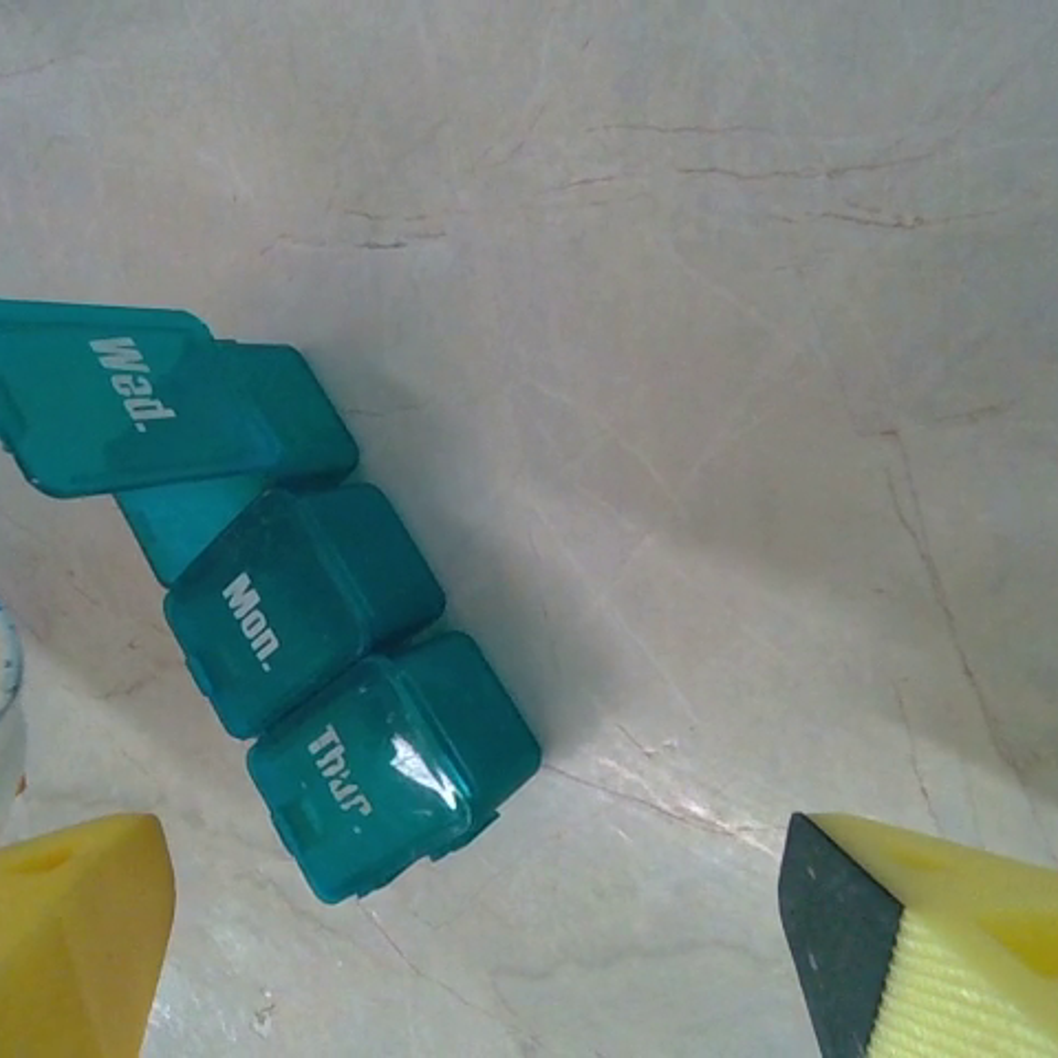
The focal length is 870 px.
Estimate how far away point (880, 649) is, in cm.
10.7
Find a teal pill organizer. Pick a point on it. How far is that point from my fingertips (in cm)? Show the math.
Where the fingertips would meet: pixel (477, 858), depth ~ 9.3 cm
Teal pill organizer: pixel (382, 776), depth ~ 12.5 cm
Forward = object depth - fingertip depth = 12.5 - 9.3 = 3.2 cm
Right of the fingertips ~ -1.3 cm
Down from the fingertips ~ 0.0 cm
Distance = sqrt(forward**2 + right**2 + down**2) = sqrt(3.2**2 + (-1.3)**2 + 0.0**2) = 3.5 cm
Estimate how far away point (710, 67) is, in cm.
10.6
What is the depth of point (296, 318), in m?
0.151
